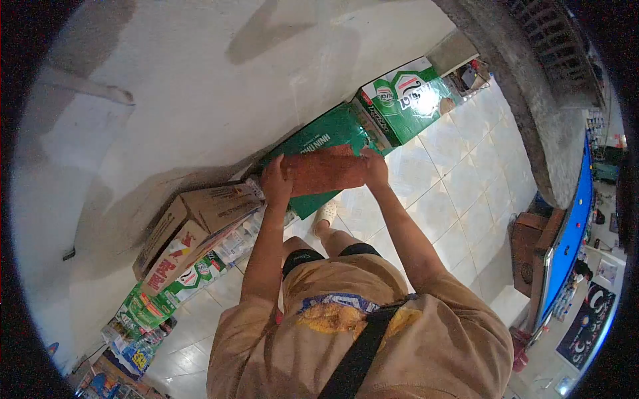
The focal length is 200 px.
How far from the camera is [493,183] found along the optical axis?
137.8cm

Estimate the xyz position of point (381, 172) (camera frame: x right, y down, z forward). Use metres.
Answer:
(0.157, -0.079, 0.521)

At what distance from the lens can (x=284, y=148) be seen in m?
0.636

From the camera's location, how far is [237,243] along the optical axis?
0.729 m

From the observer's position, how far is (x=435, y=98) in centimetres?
60.9

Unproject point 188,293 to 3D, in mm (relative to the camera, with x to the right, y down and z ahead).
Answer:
(-667, 452, 775)

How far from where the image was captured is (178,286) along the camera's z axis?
0.758 metres

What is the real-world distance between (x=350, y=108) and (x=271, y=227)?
0.517 m

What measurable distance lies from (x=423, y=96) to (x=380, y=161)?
36.0cm

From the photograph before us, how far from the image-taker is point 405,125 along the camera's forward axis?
621 millimetres

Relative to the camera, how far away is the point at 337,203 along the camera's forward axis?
4.217 feet

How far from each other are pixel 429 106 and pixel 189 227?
31.58 inches

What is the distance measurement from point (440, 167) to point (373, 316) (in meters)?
1.423

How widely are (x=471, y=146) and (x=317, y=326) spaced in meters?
1.798

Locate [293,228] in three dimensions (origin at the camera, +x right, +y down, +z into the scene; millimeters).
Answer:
(-187, 168, 1302)

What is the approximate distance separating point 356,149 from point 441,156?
107.0 cm

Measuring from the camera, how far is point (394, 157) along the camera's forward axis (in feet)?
4.410

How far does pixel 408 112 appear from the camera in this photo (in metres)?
0.612
